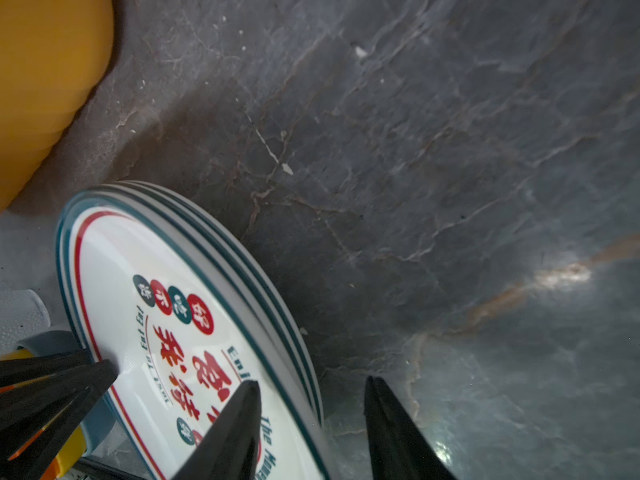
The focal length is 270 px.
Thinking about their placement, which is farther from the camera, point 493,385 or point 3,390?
point 3,390

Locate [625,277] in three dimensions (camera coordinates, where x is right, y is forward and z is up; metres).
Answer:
(0.089, 0.081, -0.010)

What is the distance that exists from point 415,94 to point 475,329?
0.082 m

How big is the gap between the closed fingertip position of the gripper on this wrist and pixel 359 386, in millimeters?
51

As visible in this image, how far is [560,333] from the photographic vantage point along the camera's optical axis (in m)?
0.092

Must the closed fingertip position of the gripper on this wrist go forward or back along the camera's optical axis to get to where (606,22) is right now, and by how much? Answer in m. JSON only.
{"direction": "back", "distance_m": 0.027}

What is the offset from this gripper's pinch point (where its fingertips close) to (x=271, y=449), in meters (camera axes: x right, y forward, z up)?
(-0.017, 0.020, -0.034)

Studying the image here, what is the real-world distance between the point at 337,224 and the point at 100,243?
0.421 ft

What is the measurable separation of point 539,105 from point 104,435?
367mm

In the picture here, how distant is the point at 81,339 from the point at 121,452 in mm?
250

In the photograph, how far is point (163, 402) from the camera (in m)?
0.179

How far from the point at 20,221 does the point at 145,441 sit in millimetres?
242

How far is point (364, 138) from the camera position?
3.92 inches

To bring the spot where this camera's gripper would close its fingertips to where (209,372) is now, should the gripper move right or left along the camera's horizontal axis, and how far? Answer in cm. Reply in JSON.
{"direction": "left", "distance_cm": 5.1}

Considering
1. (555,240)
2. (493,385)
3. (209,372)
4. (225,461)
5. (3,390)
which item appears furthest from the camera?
(3,390)

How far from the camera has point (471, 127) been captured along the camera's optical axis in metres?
0.085

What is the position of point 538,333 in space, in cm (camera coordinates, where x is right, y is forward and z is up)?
(7.5, 9.5, -3.0)

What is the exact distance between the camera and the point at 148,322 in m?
0.153

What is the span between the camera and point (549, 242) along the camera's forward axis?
0.086 metres

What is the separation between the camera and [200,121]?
0.128 m

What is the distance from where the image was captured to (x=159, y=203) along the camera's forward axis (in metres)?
0.106

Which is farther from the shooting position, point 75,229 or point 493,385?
point 75,229

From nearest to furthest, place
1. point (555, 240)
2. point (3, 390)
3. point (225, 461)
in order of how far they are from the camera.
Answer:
point (225, 461), point (555, 240), point (3, 390)

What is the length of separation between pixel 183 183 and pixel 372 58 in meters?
0.111

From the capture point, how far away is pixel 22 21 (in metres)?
0.095

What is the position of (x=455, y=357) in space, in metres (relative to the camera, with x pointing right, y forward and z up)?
(0.054, 0.110, -0.044)
